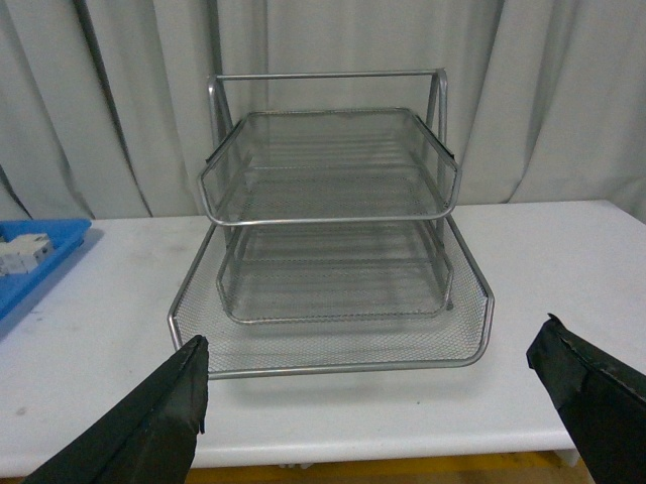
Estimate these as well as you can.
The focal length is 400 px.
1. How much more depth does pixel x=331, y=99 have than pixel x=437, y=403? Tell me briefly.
Approximately 10.2 inches.
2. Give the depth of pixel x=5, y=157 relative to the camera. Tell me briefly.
Approximately 25.8 inches.
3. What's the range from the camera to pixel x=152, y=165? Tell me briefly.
About 26.7 inches.
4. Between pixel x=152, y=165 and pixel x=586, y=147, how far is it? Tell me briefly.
29.1 inches or so.
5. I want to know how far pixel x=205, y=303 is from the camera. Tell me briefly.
The depth is 15.4 inches.
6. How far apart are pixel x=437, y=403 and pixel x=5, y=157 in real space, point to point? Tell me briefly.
29.6 inches or so.
